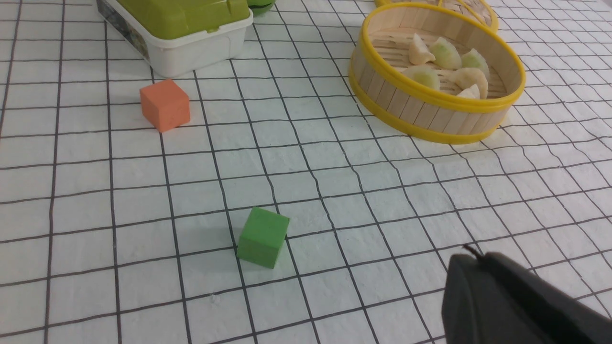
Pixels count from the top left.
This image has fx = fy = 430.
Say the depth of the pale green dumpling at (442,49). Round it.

Around 61 cm.

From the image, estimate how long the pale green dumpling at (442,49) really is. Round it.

Around 5 cm.

